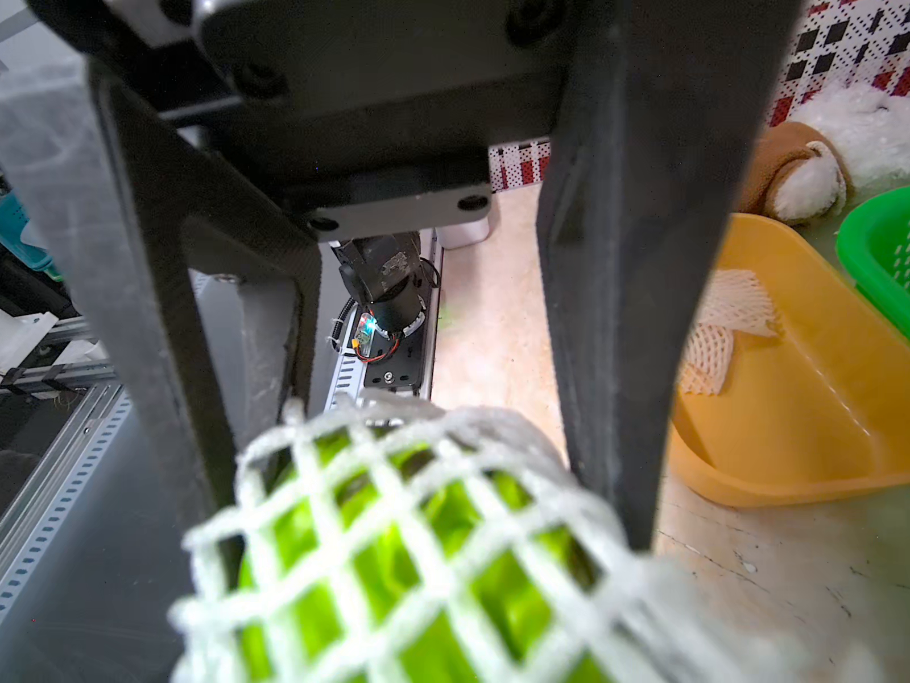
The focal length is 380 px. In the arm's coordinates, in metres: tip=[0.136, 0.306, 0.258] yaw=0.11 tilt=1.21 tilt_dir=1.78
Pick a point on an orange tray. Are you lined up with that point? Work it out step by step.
Orange tray: pixel (813, 413)
Going straight down, the gripper lands at: (509, 654)
Error right in the image ≈ 0.260 m
Error up in the image ≈ 0.137 m
Image right, in the arm's axes = (cos(yaw), sin(yaw)) = (cos(0.11), sin(0.11)) = (0.994, 0.110)
Image up, in the arm's axes = (-sin(yaw), cos(yaw)) = (-0.110, 0.994)
Move = error right × image right + error up × image up = 0.260 × (0.994, 0.110) + 0.137 × (-0.110, 0.994) = (0.243, 0.165) m
Target = tip + move = (0.136, 0.306) + (0.243, 0.165) = (0.379, 0.471) m
Length of the move = √(0.243² + 0.165²) = 0.294 m
Lined up (within 0.02 m)? 0.294 ≥ 0.02, so no
